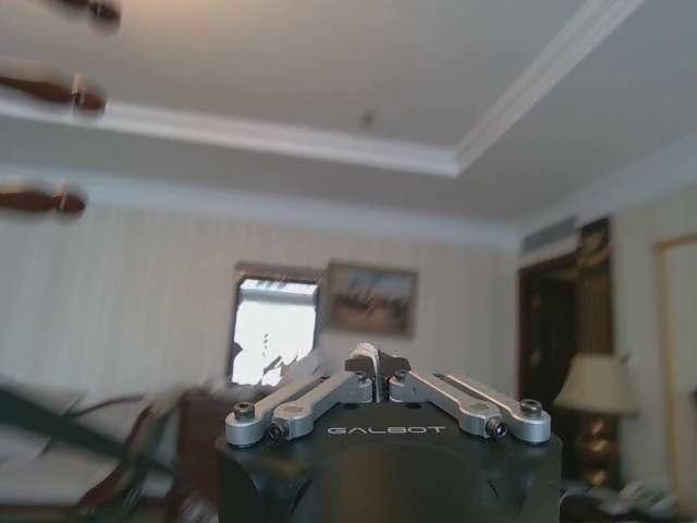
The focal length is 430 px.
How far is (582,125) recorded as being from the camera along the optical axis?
2.269 meters

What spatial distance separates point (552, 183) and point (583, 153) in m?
0.465

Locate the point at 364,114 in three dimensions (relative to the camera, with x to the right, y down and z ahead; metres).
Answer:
(0.082, -0.900, 2.539)

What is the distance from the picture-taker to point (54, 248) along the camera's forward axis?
3340 mm

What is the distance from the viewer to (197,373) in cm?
335.7

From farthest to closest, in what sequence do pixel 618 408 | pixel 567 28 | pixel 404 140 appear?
pixel 404 140 → pixel 618 408 → pixel 567 28

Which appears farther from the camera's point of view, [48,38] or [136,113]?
[136,113]

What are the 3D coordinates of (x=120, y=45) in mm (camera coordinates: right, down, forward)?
(-1112, -1072, 2058)

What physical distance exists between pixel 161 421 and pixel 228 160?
1.819 metres

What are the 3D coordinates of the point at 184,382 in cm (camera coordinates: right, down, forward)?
(-129.0, 90.2, 332.6)

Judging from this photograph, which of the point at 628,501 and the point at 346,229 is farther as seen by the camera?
the point at 346,229

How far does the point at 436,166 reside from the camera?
9.621 ft

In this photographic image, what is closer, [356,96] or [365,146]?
[356,96]

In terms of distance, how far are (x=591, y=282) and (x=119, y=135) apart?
3.287 metres

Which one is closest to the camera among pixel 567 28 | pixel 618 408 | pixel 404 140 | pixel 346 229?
pixel 567 28

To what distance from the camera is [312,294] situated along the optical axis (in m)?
3.594

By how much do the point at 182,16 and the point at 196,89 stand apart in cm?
55.5

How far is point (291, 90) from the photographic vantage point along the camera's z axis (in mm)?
2351

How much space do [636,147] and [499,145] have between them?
771mm

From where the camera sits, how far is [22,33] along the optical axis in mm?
2028

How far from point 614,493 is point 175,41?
126.72 inches

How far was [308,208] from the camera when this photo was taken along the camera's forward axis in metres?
3.754

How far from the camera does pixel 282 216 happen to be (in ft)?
12.152
